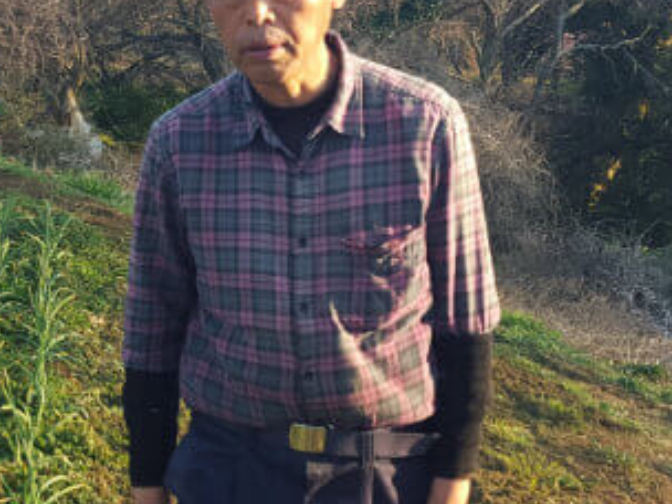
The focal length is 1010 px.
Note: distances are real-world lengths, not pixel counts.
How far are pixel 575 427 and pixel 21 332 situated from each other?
286 centimetres

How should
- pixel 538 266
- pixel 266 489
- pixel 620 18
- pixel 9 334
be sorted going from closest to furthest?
pixel 266 489 < pixel 9 334 < pixel 538 266 < pixel 620 18

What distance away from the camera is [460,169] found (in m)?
1.84

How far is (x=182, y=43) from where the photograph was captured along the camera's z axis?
15.4m

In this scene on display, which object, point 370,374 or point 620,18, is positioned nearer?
point 370,374

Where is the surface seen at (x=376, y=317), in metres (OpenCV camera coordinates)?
(0.07, 0.11, 1.79)

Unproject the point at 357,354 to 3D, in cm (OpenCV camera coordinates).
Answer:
(3, 18, 175)

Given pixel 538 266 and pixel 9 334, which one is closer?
pixel 9 334

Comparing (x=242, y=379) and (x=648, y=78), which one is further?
(x=648, y=78)

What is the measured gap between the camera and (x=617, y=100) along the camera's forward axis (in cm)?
1586

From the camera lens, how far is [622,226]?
16.1 metres

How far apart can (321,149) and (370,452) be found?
0.53m

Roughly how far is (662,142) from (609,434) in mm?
11388

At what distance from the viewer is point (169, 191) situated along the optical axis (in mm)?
1866

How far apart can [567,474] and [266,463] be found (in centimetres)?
322

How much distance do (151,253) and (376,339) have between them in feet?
1.49

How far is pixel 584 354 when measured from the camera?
7.70 meters

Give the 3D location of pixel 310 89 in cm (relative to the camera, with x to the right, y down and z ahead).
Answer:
(-5, -29, 182)

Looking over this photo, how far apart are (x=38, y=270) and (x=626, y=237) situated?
39.6ft

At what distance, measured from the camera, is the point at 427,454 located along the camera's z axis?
1875 millimetres

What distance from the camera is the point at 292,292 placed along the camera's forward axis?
5.77 feet

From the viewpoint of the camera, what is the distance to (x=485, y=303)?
1.89 m

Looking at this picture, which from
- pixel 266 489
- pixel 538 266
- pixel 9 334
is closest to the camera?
pixel 266 489
